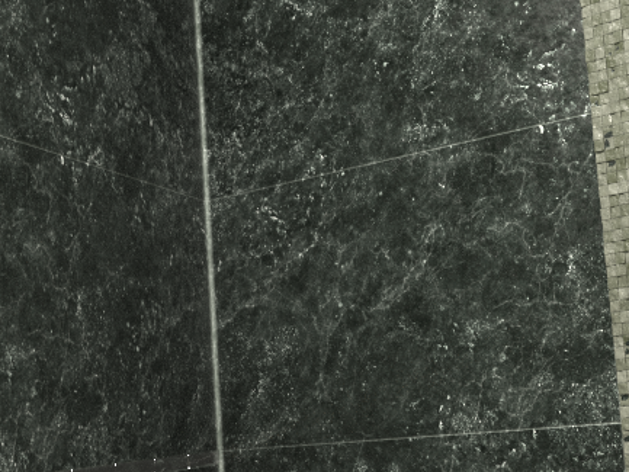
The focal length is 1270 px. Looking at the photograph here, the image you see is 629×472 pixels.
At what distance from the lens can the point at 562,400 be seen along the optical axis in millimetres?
2224

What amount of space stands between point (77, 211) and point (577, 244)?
0.89 meters

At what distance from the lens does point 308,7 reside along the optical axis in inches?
108

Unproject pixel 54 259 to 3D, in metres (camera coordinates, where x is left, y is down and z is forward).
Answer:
(0.43, 0.04, 2.34)

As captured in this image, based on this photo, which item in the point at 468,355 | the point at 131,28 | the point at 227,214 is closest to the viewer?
the point at 468,355

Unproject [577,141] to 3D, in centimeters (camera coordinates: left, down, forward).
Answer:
(-46, -17, 223)

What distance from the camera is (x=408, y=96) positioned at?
253 cm

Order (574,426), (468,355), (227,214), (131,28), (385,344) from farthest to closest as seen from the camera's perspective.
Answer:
(227,214) → (131,28) → (385,344) → (468,355) → (574,426)

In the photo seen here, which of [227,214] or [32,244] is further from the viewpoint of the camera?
[227,214]

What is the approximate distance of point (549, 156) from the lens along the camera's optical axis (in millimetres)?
2273

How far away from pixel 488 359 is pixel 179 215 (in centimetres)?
80

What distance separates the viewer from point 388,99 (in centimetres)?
257

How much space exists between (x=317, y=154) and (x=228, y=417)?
0.61 metres

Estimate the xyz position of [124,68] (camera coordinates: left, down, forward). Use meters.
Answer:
(0.36, -0.33, 2.66)

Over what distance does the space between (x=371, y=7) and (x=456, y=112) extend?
0.32m

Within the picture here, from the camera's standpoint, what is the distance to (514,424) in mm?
2299

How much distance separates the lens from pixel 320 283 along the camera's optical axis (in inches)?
106

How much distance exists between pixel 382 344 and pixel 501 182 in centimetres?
43

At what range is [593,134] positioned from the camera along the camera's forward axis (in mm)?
2202

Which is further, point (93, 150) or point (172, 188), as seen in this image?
point (172, 188)

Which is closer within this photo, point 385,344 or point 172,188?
point 385,344

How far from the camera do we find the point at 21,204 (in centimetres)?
227

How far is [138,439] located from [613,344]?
0.94 m
